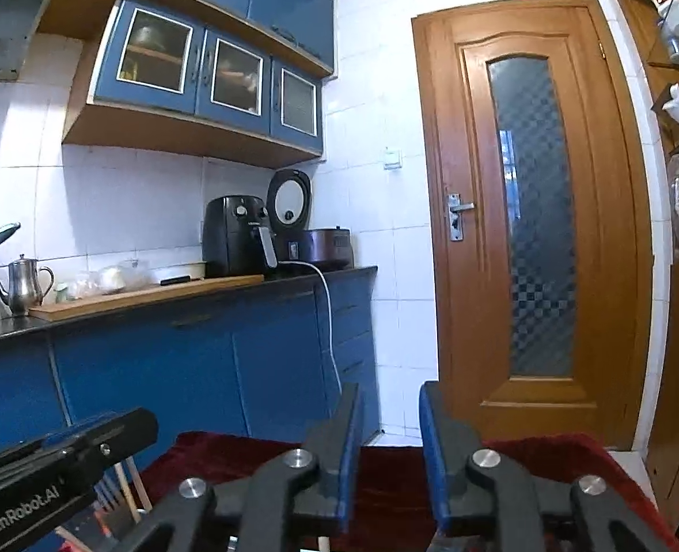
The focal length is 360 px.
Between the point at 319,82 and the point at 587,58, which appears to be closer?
the point at 587,58

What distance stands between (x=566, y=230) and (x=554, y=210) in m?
0.085

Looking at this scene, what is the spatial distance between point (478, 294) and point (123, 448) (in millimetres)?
1301

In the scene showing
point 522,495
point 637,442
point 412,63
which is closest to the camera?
point 522,495

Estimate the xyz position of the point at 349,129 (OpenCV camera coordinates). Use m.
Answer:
(0.029, -0.671, 1.523)

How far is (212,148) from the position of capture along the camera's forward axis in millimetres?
1289

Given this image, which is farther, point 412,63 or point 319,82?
point 319,82

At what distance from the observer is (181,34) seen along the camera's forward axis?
89.0 cm

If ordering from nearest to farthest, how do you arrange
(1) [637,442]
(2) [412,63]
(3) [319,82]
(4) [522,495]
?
(4) [522,495], (1) [637,442], (2) [412,63], (3) [319,82]

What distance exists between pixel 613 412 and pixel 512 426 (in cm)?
43.0

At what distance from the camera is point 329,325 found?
122.7 cm

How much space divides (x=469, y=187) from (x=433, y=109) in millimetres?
365

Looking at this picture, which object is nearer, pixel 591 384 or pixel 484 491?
pixel 484 491

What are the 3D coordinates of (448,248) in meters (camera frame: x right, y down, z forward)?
(0.417, -0.111, 1.311)

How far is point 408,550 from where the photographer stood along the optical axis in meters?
0.226

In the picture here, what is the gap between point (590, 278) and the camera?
1038 mm

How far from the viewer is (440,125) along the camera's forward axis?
1.282 meters

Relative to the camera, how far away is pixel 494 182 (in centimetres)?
119.7

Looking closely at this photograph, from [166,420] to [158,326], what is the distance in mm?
208

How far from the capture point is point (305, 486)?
0.072m

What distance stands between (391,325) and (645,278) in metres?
1.065

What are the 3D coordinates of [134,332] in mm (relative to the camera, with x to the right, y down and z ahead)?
(-429, 105, 637)

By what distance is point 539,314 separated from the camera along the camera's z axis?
3.787 ft
